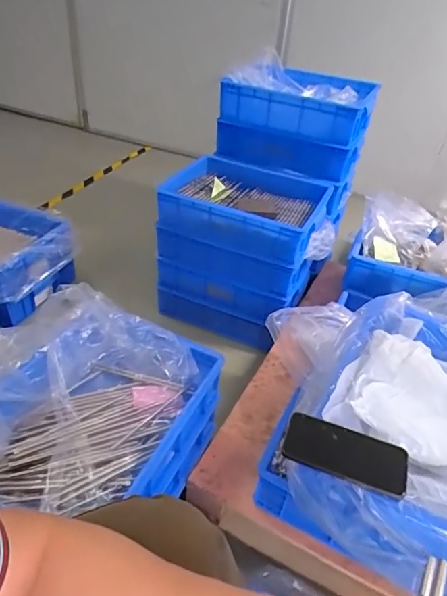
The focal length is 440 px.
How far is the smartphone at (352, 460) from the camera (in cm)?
58.7
